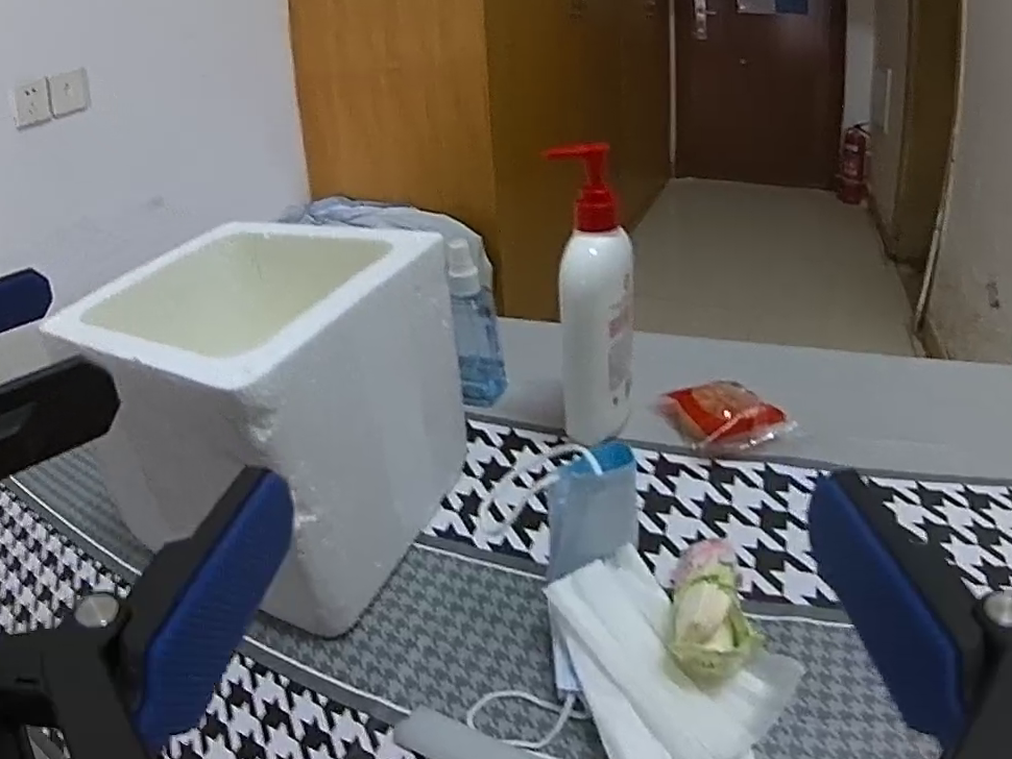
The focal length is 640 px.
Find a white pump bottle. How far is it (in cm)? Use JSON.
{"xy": [596, 313], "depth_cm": 38.8}
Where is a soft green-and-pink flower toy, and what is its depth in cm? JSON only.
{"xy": [711, 609], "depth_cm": 25.1}
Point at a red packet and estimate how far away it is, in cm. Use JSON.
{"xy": [721, 410], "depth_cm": 41.6}
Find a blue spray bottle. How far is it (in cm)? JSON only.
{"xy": [474, 332], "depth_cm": 46.4}
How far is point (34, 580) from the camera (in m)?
0.287
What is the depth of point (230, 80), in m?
1.364
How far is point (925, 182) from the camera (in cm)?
237.6
